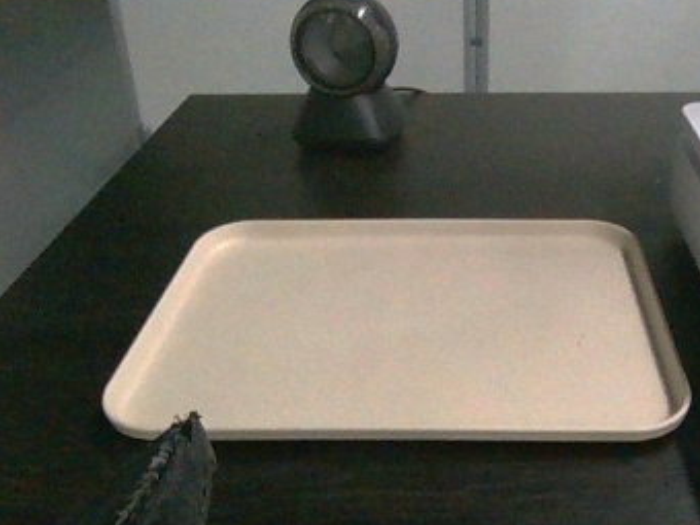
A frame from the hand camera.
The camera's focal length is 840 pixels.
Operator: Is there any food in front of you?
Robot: No, I don't see any food.
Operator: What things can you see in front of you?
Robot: A beige tray, a dark table, a round-headed device on a stand, a pale object at the right edge, and a dark gripper tip.
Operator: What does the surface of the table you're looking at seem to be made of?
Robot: It seems to be made of dark wood or a wood-like laminate.
Operator: How far from the camera would you say the flat beige tray at (x=396, y=326) is?
Robot: 500 mm
